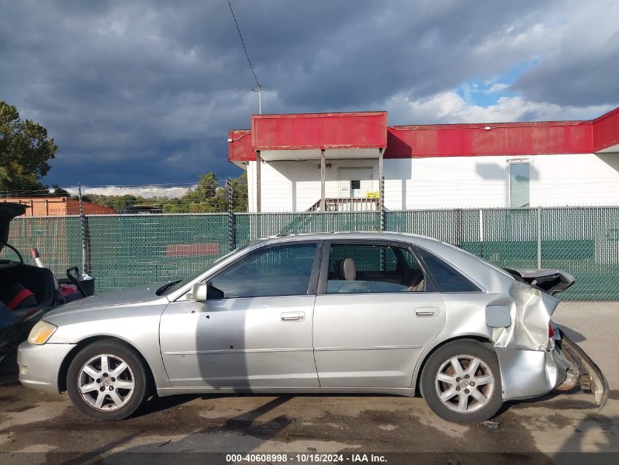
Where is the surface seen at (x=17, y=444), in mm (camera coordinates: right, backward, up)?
(-2288, -3848, -1657)

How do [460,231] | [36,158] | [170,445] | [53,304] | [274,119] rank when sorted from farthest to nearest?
[36,158]
[274,119]
[460,231]
[53,304]
[170,445]

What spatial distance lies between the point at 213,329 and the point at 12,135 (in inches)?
1225

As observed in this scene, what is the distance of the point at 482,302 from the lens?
4.09m

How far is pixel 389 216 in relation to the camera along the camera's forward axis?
9.42m

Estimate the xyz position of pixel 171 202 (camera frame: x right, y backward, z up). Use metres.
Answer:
(-3.23, -11.52, 0.71)

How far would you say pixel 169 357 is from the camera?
4146 millimetres

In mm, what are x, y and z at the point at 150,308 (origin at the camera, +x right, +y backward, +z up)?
(-1373, -4239, -653)

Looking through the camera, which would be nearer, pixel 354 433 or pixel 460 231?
pixel 354 433

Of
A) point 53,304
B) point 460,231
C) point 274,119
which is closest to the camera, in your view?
point 53,304

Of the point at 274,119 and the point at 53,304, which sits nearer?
the point at 53,304

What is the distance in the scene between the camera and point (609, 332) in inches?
279

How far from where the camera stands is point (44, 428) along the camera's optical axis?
4.14 m

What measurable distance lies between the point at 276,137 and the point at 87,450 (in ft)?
43.8

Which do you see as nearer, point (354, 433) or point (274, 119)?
point (354, 433)

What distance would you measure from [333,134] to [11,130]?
22.9m

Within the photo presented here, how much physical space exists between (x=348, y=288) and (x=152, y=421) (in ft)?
6.72

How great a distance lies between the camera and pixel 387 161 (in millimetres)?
17935

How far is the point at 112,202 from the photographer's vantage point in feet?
34.2

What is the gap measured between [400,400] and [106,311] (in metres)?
2.81

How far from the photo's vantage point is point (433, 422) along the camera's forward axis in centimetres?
415

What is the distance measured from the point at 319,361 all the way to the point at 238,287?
0.98 meters

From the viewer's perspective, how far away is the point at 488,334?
158 inches
